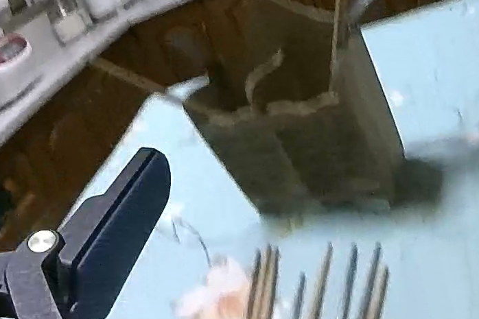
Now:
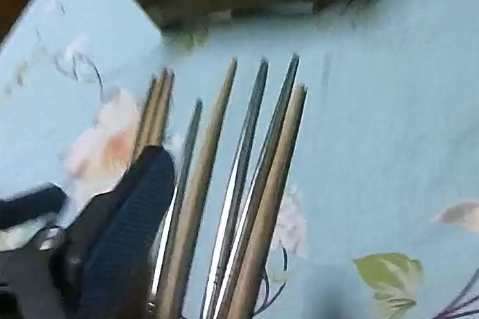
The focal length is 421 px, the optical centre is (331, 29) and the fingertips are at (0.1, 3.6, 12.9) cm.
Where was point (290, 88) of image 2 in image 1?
[376, 267]
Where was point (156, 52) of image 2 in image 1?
[256, 228]
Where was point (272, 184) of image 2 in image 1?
out of view
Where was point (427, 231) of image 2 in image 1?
out of view
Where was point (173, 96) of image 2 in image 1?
[279, 269]
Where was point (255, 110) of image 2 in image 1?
[349, 283]
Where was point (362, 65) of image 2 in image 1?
[431, 252]
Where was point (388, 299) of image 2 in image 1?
out of view
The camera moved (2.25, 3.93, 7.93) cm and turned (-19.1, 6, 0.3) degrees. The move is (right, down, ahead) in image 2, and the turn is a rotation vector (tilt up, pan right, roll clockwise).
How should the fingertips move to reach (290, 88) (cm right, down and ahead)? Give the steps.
In image 1: (376, 267)
Lens distortion: too large to triangulate
Depth by eye ≈ 20.5 cm
Right of the camera = (x − centre x) × depth / focal length = (290 − 331) × 20.5 / 421 = -2.0 cm
Down from the camera = (y − centre y) × depth / focal length = (88 − 29) × 20.5 / 421 = 2.9 cm
Offset = (right, down, depth) − fingertips = (-2.0, 2.9, 20.5) − (0.1, 3.6, 12.9) = (-2.1, -0.7, 7.6) cm
Would the fingertips close on that exact spot? no
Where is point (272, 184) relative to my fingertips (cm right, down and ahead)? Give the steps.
In image 1: out of view, so can't triangulate
Depth by eye ≈ 16.8 cm
Right of the camera ≈ -2.5 cm
Down from the camera ≈ 6.5 cm
Offset = (right, down, depth) − fingertips = (-2.5, 6.5, 16.8) − (0.1, 3.6, 12.9) = (-2.6, 2.9, 3.9) cm
Would the fingertips close on that exact spot? no
